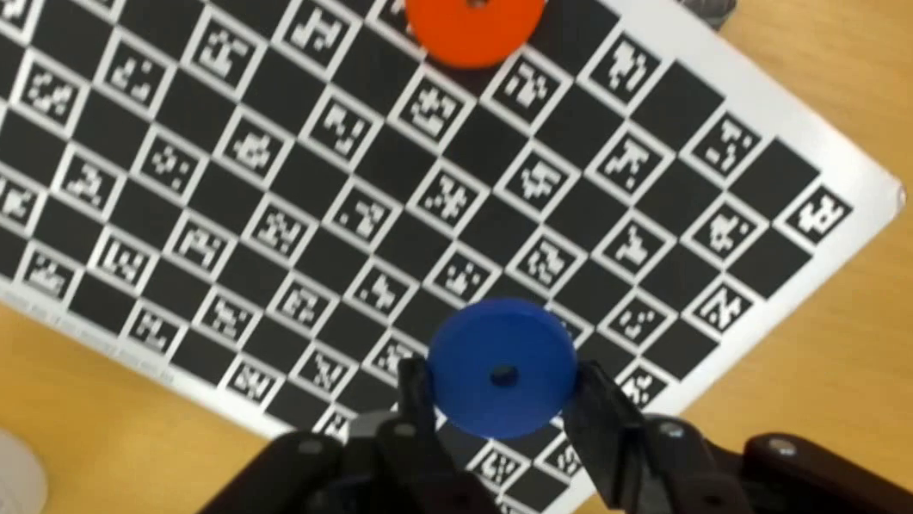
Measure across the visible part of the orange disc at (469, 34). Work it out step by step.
Real size ≈ 3.1 cm
Opposite edges: (415, 34), (531, 34)
Apparent size = 531 - 415 = 116 px
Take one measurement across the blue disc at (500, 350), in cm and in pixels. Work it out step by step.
Real size ≈ 3.7 cm
Opposite edges: (492, 300), (514, 436)
Apparent size = √((514 - 492)² + (436 - 300)²) = 138 px
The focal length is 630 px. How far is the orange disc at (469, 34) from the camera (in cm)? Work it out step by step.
Depth = focal length × real size / apparent size = 630 × 3.1 / 116 = 16.8 cm
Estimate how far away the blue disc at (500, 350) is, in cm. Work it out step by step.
Depth = focal length × real size / apparent size = 630 × 3.7 / 138 = 16.9 cm
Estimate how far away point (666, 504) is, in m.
0.099
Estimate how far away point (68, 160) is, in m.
0.202
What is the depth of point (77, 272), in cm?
21.9
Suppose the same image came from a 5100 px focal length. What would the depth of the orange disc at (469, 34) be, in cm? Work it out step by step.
Depth = focal length × real size / apparent size = 5100 × 3.1 / 116 = 136.3 cm
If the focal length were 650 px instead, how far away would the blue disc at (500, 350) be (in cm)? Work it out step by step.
Depth = focal length × real size / apparent size = 650 × 3.7 / 138 = 17.4 cm
